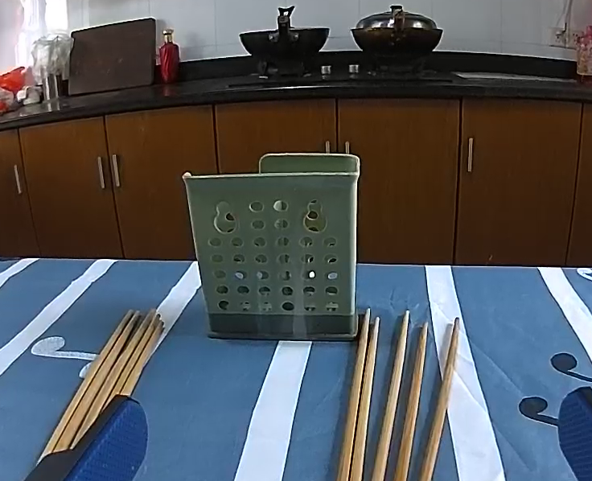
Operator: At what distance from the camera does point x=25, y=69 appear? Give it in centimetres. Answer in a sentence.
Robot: Point x=25, y=69 sits about 199 centimeters away.
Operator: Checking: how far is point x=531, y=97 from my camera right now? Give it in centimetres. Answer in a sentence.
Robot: Point x=531, y=97 sits about 137 centimeters away.
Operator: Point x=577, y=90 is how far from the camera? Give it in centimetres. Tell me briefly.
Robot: Somewhere near 138 centimeters.
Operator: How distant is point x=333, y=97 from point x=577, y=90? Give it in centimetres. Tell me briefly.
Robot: 80 centimeters or so.
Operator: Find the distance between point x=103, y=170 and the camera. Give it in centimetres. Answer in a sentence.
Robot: Point x=103, y=170 sits about 158 centimeters away.
